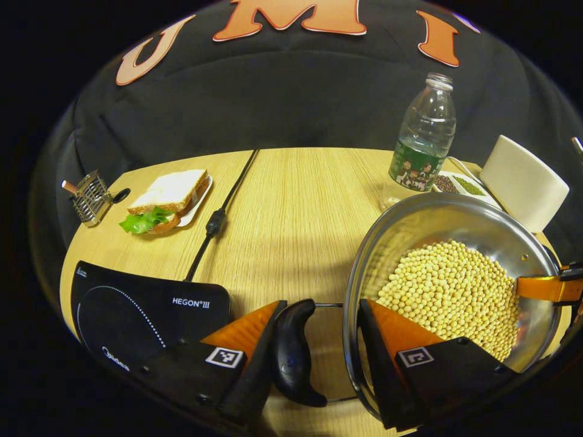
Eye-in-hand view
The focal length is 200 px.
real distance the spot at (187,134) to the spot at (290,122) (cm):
27.2
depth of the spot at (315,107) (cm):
35.8
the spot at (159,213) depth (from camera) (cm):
22.0
